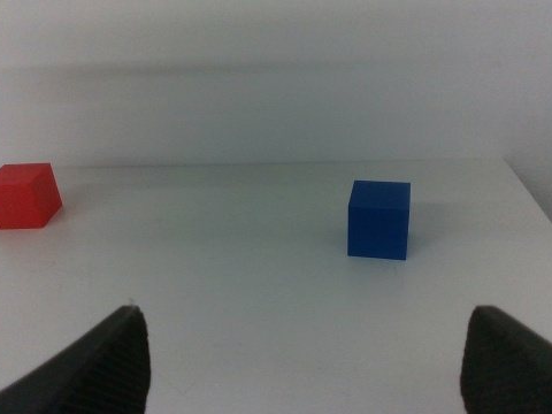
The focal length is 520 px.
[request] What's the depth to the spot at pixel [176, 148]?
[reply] 65.7 cm.
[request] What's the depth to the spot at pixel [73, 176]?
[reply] 64.4 cm.
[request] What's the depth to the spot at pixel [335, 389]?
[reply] 32.8 cm.
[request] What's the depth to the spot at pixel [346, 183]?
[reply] 59.0 cm.
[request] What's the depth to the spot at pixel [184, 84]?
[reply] 61.7 cm.
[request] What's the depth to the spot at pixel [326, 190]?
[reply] 57.5 cm.
